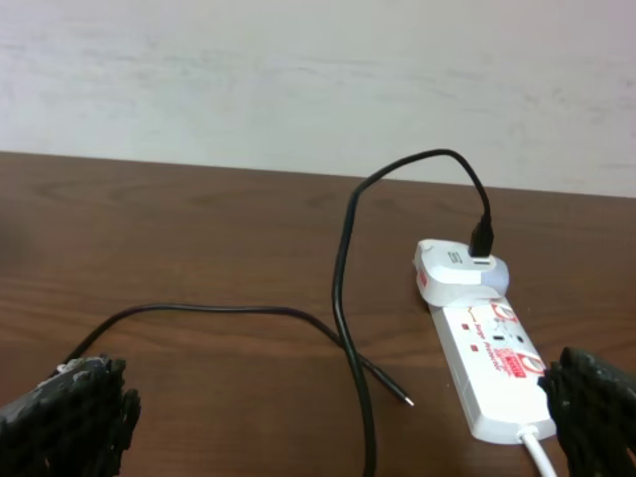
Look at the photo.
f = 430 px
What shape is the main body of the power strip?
It is a long rectangle with rounded corners.
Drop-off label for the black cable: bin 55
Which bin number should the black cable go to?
The black cable should go to bin 55.
How much distance lies between the socket at x=490, y=365 and the white plug at x=457, y=272, point to point?
7 cm
Give the depth of the white plug at x=457, y=272 relative to the camera.
33 cm
For this image, determine the depth of the spot at pixel x=23, y=319.
33 cm
Tell me whether the spot at pixel x=8, y=48 is closer to the camera than the socket at x=490, y=365. Write 1 for yes and 0 for no.
0
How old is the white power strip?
Can't tell from the photo.
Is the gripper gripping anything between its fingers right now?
No, its fingers look open.
